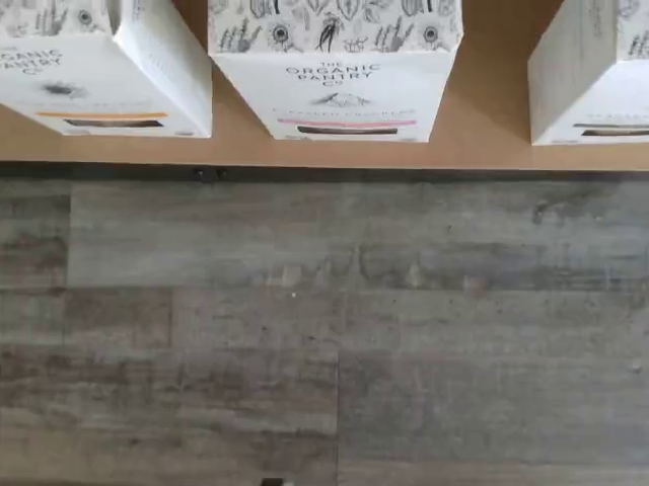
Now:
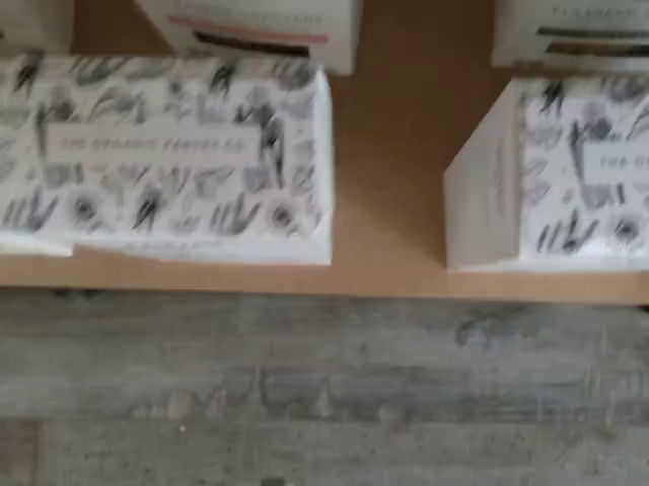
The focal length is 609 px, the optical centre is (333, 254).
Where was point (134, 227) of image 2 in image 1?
[317, 46]
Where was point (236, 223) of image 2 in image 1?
[395, 40]
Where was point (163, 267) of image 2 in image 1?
[286, 146]
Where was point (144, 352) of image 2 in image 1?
[260, 232]
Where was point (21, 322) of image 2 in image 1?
[157, 207]
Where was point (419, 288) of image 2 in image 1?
[505, 160]
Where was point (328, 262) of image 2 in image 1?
[426, 140]
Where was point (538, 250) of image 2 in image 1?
[632, 54]
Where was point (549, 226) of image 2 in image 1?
[639, 35]
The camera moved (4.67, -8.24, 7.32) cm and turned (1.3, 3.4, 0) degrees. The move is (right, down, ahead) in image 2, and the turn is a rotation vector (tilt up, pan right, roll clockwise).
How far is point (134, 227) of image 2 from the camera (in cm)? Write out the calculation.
Match in image 1: (317, 46)
Lens distortion: small
With the camera's turn undone = (317, 46) rotated by (-1.3, -3.4, 0) degrees = (281, 61)
Parallax in y = 61 − 227 = -166 px
Pixels from centre = 61 − 254 = -193 px
Depth = (focal length × move down − pixels from centre × move ahead) / parallax = (609 × (-8.24) − (-193) × 7.32) / (-166) = (-5018.16 − (-1412.76)) / (-166) = -3605.4 / (-166) = 21.7 cm
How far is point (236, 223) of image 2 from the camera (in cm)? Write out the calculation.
Match in image 1: (395, 40)
Lens distortion: small
With the camera's turn undone = (395, 40) rotated by (-1.3, -3.4, 0) degrees = (358, 56)
Parallax in y = 56 − 223 = -167 px
Pixels from centre = 56 − 254 = -198 px
Depth = (focal length × move down − pixels from centre × move ahead) / parallax = (609 × (-8.24) − (-198) × 7.32) / (-167) = (-5018.16 − (-1449.36)) / (-167) = -3568.8 / (-167) = 21.4 cm
